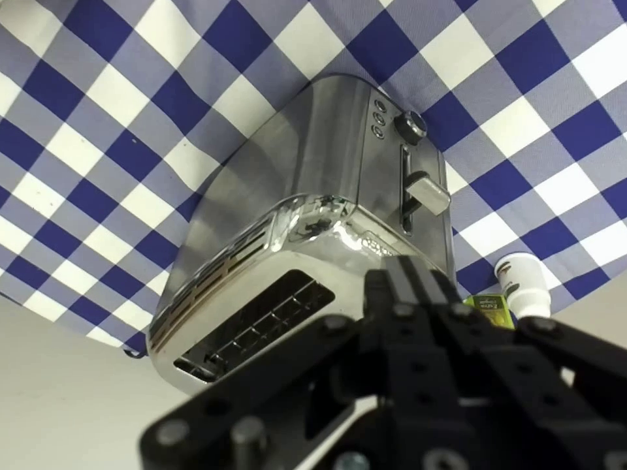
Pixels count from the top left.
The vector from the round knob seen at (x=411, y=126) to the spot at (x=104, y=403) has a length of 60.7 centimeters.
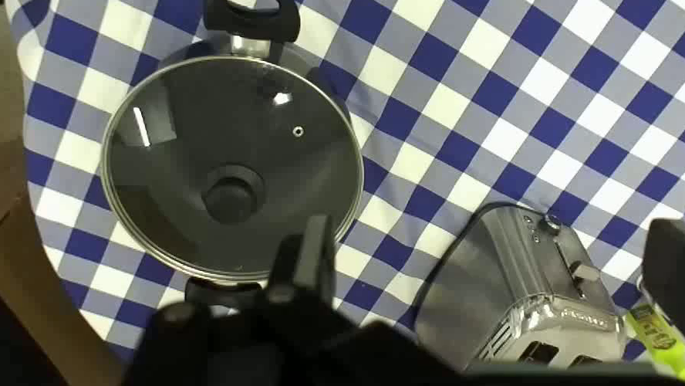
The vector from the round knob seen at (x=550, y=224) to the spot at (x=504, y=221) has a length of 5.8 centimeters.
